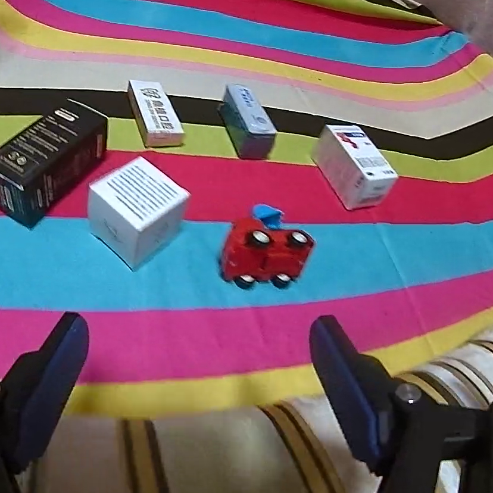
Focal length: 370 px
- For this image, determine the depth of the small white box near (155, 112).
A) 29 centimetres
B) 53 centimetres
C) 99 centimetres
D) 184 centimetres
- A
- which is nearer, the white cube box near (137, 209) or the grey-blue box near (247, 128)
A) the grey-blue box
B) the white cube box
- B
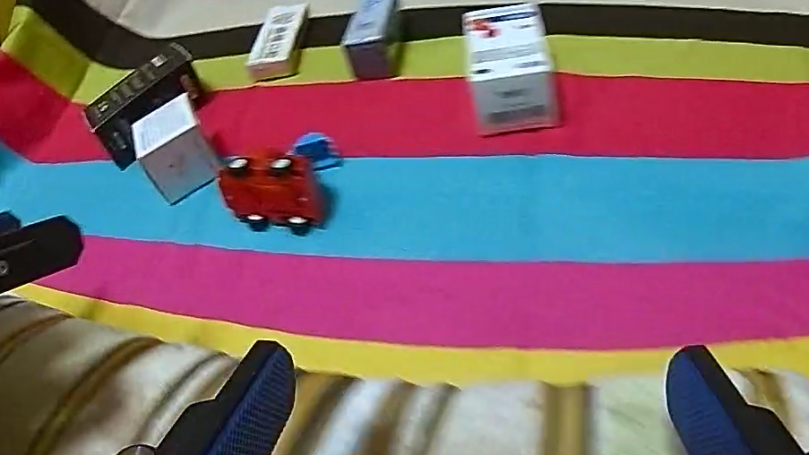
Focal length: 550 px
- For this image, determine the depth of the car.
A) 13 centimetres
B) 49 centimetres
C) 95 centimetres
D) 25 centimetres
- D
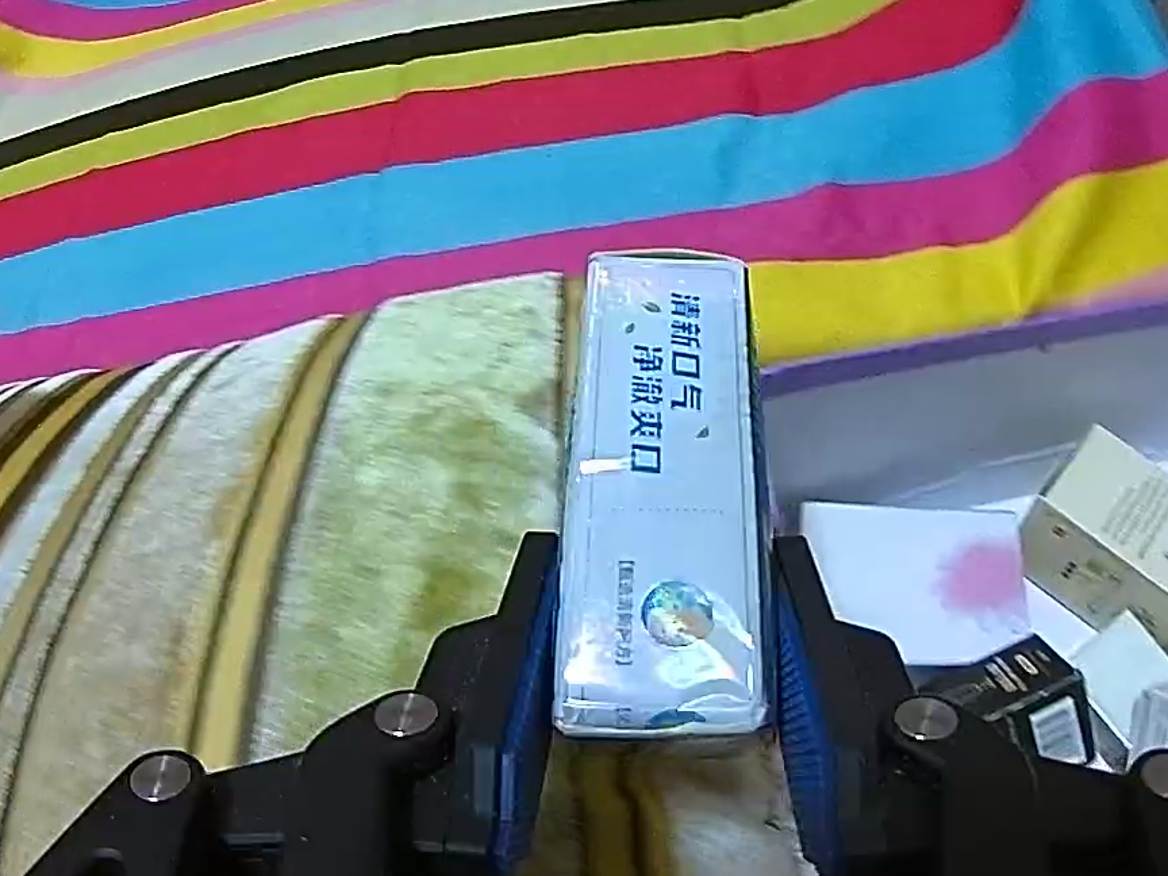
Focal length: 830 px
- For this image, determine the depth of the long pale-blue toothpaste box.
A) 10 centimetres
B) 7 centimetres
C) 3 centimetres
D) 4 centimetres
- A
